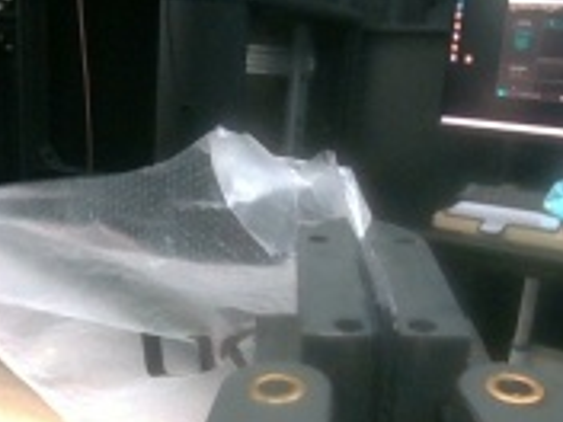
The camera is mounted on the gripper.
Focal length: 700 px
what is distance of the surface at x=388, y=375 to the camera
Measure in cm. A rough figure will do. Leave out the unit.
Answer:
8
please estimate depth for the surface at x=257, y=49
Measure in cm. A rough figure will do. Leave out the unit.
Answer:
206
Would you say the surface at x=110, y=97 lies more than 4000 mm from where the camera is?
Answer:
No
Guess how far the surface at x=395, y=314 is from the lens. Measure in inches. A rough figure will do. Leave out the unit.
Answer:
3
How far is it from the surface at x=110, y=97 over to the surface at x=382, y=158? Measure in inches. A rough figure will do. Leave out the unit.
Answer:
33
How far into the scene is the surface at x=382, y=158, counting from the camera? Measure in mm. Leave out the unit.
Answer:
2075
